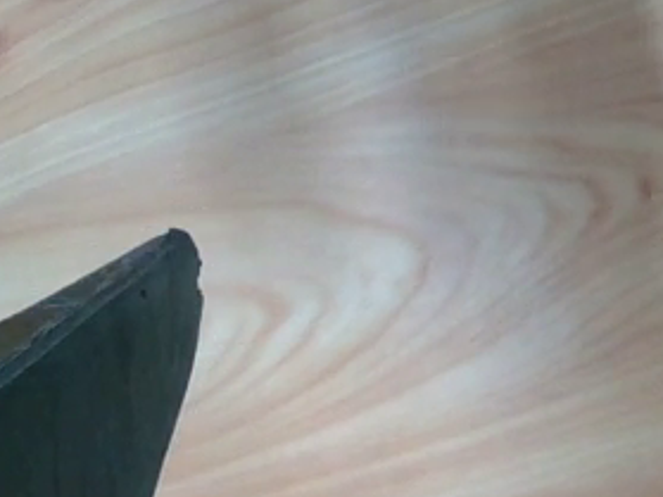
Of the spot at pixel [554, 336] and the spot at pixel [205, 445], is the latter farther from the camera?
Yes

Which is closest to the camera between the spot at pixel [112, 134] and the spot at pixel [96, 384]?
The spot at pixel [96, 384]

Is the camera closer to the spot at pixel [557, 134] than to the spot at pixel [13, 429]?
No

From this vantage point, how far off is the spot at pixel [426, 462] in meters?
0.217 m

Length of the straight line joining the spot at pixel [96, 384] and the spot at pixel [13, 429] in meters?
0.019 m

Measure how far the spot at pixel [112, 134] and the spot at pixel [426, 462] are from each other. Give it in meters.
0.091 m

